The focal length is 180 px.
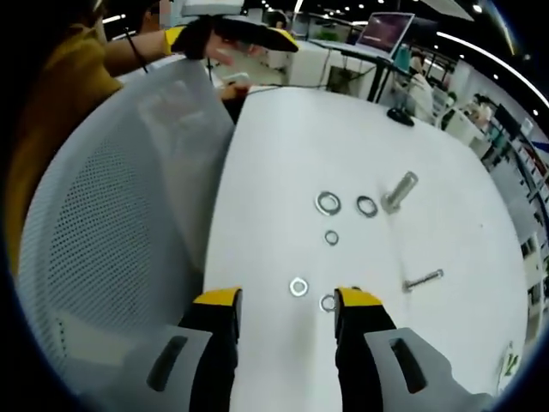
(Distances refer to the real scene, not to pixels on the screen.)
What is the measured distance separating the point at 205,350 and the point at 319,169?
25.8 centimetres

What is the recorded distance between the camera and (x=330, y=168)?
26.8cm

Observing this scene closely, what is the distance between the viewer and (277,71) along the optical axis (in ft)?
8.225

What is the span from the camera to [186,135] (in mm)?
218

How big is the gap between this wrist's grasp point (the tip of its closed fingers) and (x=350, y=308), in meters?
0.057

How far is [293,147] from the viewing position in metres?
0.289

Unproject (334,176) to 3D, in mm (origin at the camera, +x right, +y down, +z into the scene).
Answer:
(78, -49, 259)

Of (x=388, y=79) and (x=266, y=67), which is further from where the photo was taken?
(x=266, y=67)

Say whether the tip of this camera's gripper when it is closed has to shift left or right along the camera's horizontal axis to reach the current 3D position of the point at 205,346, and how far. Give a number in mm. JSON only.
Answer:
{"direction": "left", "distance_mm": 33}

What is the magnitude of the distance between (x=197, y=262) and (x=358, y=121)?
0.436 m

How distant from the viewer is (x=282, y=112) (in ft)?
1.168

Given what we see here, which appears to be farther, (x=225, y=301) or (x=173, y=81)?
(x=173, y=81)

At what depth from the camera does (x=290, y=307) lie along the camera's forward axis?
159 mm

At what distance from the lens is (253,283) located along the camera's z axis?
0.556 feet

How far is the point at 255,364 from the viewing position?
12.4 centimetres

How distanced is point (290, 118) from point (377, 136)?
199 mm

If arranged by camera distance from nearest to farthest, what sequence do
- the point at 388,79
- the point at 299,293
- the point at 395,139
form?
the point at 299,293, the point at 395,139, the point at 388,79

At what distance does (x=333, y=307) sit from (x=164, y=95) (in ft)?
1.055

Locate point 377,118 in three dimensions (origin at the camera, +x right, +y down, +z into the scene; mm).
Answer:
(268, -252, 408)

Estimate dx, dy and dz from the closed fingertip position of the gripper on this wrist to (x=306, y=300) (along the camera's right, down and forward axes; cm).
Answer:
(2.1, 2.8, 3.8)

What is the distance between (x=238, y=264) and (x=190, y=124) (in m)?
0.208

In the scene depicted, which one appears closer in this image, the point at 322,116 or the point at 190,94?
the point at 190,94

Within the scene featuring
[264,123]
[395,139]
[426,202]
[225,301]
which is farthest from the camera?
[395,139]

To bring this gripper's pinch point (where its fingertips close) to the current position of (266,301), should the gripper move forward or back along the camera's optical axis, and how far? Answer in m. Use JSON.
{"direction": "forward", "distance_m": 0.035}

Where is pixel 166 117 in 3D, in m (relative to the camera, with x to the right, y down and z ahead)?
(-0.148, -0.120, 0.180)

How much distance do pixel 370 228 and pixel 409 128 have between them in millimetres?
445

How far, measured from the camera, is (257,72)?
2438 mm
